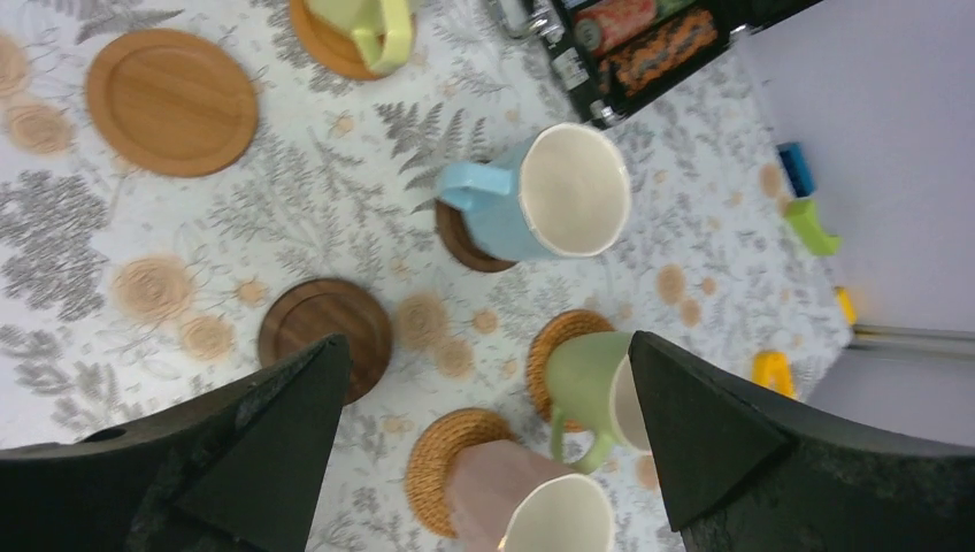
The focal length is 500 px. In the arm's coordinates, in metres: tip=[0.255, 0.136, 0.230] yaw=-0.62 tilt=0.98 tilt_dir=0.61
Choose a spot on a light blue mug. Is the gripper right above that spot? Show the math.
Light blue mug: at (567, 227)
Spot straight below the gripper: (350, 316)
Offset right in the image: about 0.133 m
Offset up in the image: about 0.062 m
Image right, in the arm's axes = (cos(yaw), sin(yaw)) = (cos(-0.62), sin(-0.62)) = (0.814, -0.581)
Image up, in the arm's axes = (-sin(yaw), cos(yaw)) = (0.581, 0.814)
Move = offset right * image right + offset up * image up = 0.133 * (0.814, -0.581) + 0.062 * (0.581, 0.814) = (0.144, -0.027) m
Target = tip + move = (0.255, 0.136) + (0.144, -0.027) = (0.399, 0.109) m
Length of the move = sqrt(0.144^2 + (-0.027)^2) = 0.147 m
Lined up (within 0.02 m)? 0.147 >= 0.02, so no
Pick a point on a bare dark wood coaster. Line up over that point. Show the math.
Bare dark wood coaster: at (327, 307)
Spot straight below the gripper: (350, 316)
Offset right in the image: about -0.016 m
Offset up in the image: about 0.007 m
Image right, in the arm's axes = (cos(yaw), sin(yaw)) = (cos(-0.62), sin(-0.62)) = (0.814, -0.581)
Image up, in the arm's axes = (-sin(yaw), cos(yaw)) = (0.581, 0.814)
Move = offset right * image right + offset up * image up = -0.016 * (0.814, -0.581) + 0.007 * (0.581, 0.814) = (-0.009, 0.015) m
Target = tip + move = (0.255, 0.136) + (-0.009, 0.015) = (0.246, 0.151) m
Length of the move = sqrt((-0.009)^2 + 0.015^2) = 0.017 m
Lined up already (within 0.02 m)? 0.017 < 0.02, so yes
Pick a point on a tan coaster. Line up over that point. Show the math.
Tan coaster: at (471, 426)
Spot straight below the gripper: (350, 316)
Offset right in the image: about 0.095 m
Offset up in the image: about -0.088 m
Image right, in the arm's axes = (cos(yaw), sin(yaw)) = (cos(-0.62), sin(-0.62)) = (0.814, -0.581)
Image up, in the arm's axes = (-sin(yaw), cos(yaw)) = (0.581, 0.814)
Move = offset right * image right + offset up * image up = 0.095 * (0.814, -0.581) + (-0.088) * (0.581, 0.814) = (0.026, -0.127) m
Target = tip + move = (0.255, 0.136) + (0.026, -0.127) = (0.281, 0.009) m
Length of the move = sqrt(0.026^2 + (-0.127)^2) = 0.130 m
Lined up already (within 0.02 m)? 0.130 >= 0.02, so no
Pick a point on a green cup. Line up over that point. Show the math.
Green cup: at (590, 385)
Spot straight below the gripper: (350, 316)
Offset right in the image: about 0.150 m
Offset up in the image: about -0.048 m
Image right, in the arm's axes = (cos(yaw), sin(yaw)) = (cos(-0.62), sin(-0.62)) = (0.814, -0.581)
Image up, in the arm's axes = (-sin(yaw), cos(yaw)) = (0.581, 0.814)
Move = offset right * image right + offset up * image up = 0.150 * (0.814, -0.581) + (-0.048) * (0.581, 0.814) = (0.094, -0.126) m
Target = tip + move = (0.255, 0.136) + (0.094, -0.126) = (0.349, 0.010) m
Length of the move = sqrt(0.094^2 + (-0.126)^2) = 0.157 m
Lined up already (within 0.02 m)? 0.157 >= 0.02, so no
